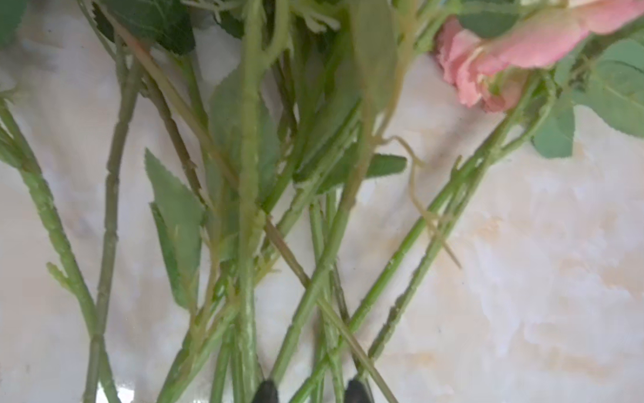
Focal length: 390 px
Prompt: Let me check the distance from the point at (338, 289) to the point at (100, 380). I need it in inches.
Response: 4.4 in.

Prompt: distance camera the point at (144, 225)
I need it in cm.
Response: 17.6 cm.

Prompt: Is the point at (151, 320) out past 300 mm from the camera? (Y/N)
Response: N.

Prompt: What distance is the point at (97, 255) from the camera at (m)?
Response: 0.173 m.

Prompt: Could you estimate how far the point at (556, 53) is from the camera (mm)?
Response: 156 mm.

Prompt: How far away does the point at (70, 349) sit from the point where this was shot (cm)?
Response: 17.5 cm.

